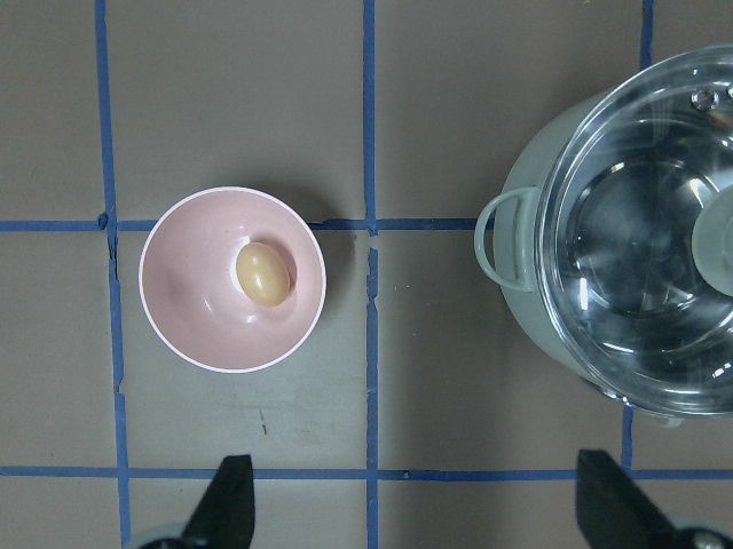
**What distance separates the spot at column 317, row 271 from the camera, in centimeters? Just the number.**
42.5

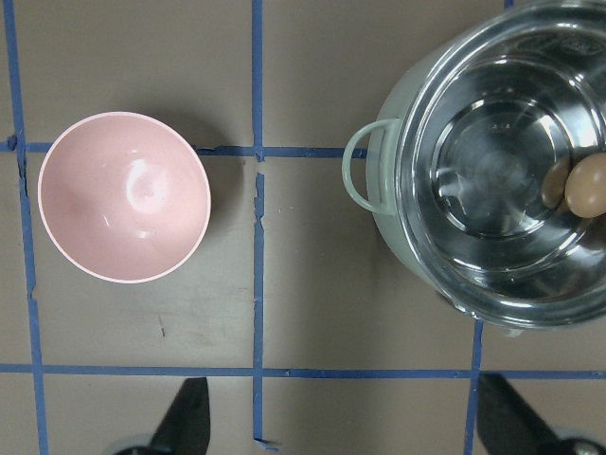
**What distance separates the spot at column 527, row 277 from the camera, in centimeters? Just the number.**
39.2

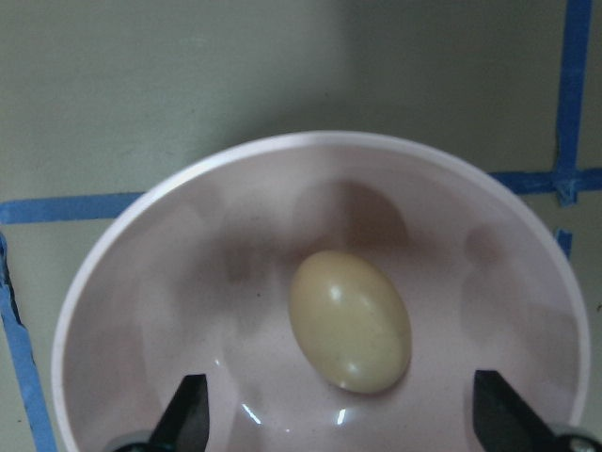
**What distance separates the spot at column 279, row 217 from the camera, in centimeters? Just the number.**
16.7

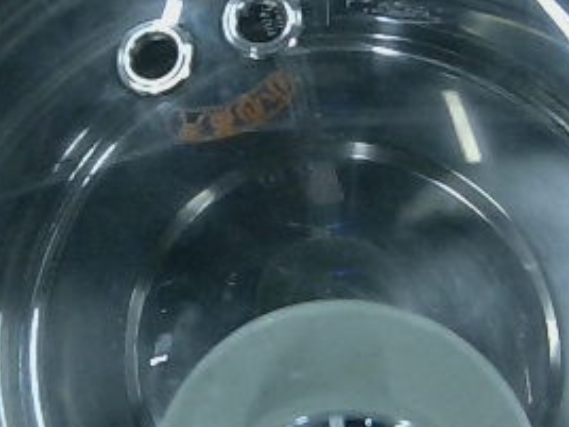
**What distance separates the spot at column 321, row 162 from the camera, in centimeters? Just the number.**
28.5

